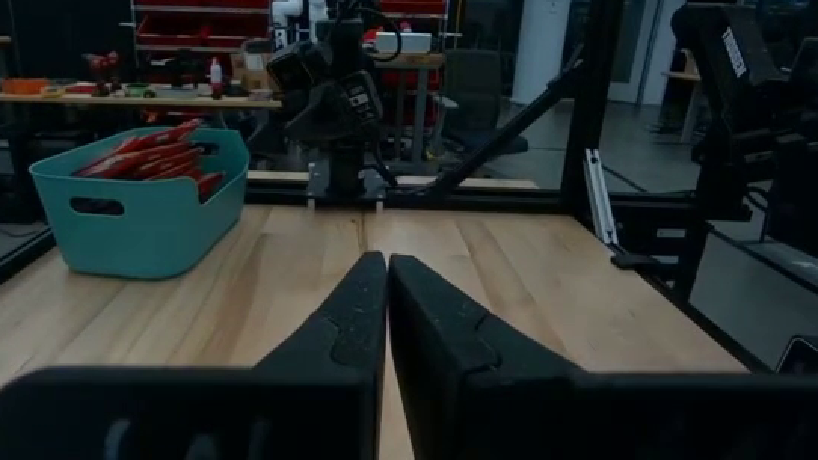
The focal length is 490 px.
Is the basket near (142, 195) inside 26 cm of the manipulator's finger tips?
Nope.
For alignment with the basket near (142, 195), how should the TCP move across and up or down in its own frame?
Left: 21.8 cm, down: 11.2 cm.
